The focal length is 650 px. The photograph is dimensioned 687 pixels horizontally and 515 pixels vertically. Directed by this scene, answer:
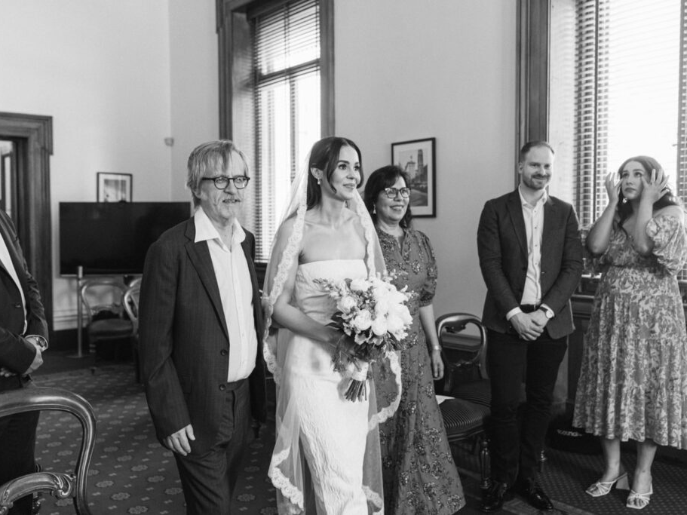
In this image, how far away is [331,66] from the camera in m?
6.06

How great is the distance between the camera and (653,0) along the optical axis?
4.18 metres

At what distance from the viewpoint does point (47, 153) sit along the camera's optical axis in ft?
25.3

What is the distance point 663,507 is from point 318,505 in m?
2.07

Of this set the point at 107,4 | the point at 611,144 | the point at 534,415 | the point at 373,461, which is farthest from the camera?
the point at 107,4

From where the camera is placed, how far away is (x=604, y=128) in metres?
4.41

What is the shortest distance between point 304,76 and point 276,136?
814 millimetres

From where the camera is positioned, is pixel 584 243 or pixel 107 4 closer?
pixel 584 243

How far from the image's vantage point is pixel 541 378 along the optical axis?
3405mm

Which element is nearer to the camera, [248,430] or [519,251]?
[248,430]

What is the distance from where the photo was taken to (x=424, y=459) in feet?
10.0

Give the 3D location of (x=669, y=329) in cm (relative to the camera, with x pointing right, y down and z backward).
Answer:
(166, 37, -334)

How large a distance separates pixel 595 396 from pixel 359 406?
69.6 inches

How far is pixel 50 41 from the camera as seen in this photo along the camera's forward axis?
7666 millimetres

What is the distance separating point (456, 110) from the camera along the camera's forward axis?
4.92 m

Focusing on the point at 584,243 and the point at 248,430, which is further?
the point at 584,243

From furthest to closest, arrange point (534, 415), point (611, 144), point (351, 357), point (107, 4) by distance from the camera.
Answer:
point (107, 4)
point (611, 144)
point (534, 415)
point (351, 357)

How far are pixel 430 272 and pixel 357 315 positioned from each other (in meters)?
1.26

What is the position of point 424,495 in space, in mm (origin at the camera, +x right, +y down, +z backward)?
(374, 1101, -3033)

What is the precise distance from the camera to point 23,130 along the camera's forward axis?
750 centimetres

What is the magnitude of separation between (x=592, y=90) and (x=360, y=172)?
8.71 feet

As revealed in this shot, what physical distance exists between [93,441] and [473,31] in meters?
3.98

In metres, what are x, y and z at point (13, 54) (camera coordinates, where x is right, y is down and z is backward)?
(-3.74, -2.30, -7.39)
